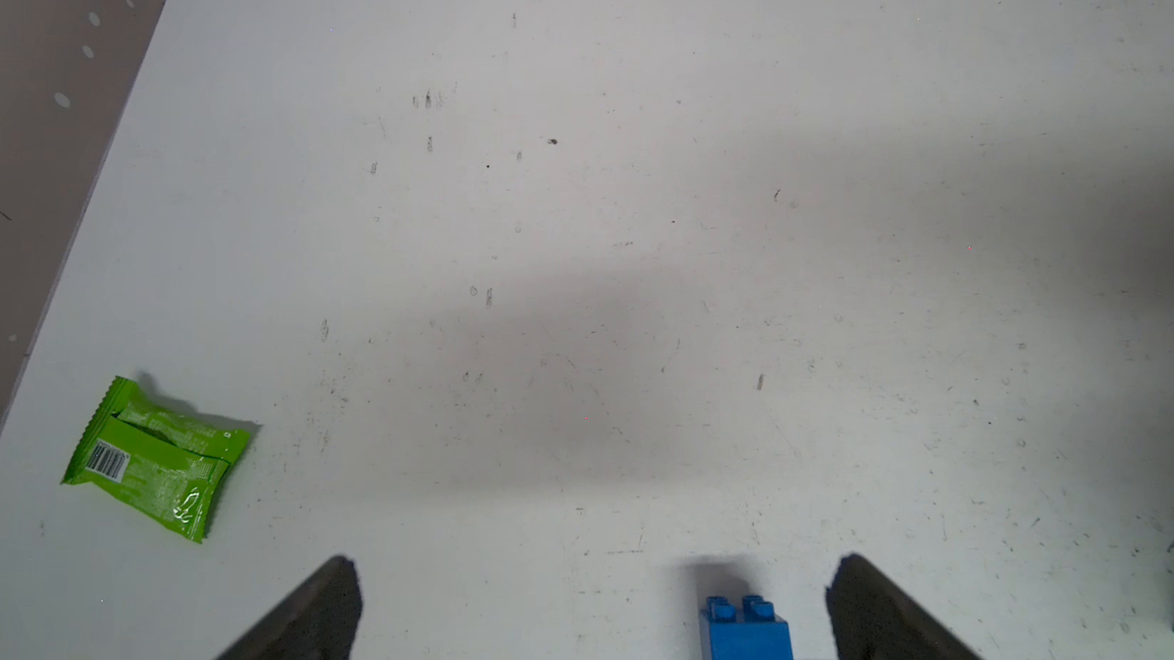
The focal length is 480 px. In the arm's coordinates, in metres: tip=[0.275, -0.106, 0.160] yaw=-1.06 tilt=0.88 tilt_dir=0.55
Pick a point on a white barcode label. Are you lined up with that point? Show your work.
White barcode label: pixel (110, 459)
Where the gripper would land if lowered vertically: (604, 548)
Gap right in the picture ≈ -0.256 m
Gap up in the picture ≈ 0.039 m
Picture right, in the arm's axes = (cos(yaw), sin(yaw)) = (cos(-1.06), sin(-1.06)) = (0.489, -0.872)
Picture up, in the arm's axes = (-sin(yaw), cos(yaw)) = (0.872, 0.489)
Move = gap right × picture right + gap up × picture up = -0.256 × (0.489, -0.872) + 0.039 × (0.872, 0.489) = (-0.091, 0.242) m
New position = tip + move = (0.275, -0.106) + (-0.091, 0.242) = (0.184, 0.136) m
Distance to move = √((-0.091)² + 0.242²) = 0.259 m
Lined up (within 0.02 m)? 0.259 ≥ 0.02, so no
